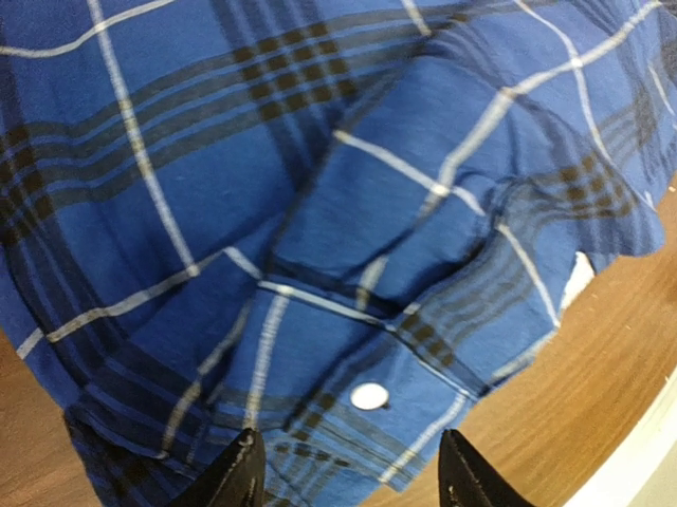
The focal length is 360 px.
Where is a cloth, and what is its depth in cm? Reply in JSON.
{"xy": [276, 206], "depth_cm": 11.7}
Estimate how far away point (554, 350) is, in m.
0.17
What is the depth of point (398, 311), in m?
0.12
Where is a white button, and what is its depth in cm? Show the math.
Position in the image: (370, 396)
Opposite edges: (351, 399), (388, 393)
Apparent size = sqrt((388 - 351)^2 + (399 - 393)^2) = 37 px
Actual size: about 1.3 cm
Distance from the camera = focal length * actual size / apparent size = 360 * 1.3 / 37 = 12.6 cm
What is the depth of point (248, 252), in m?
0.11
